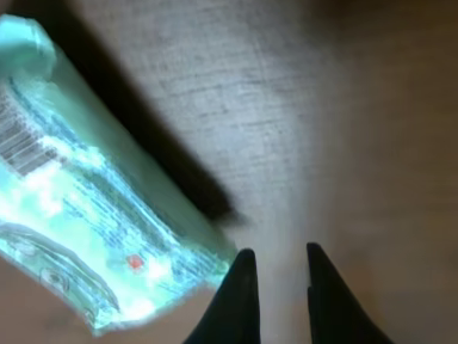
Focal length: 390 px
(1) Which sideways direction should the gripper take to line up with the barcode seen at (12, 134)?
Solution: Left
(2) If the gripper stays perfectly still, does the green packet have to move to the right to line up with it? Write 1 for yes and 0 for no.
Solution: 1
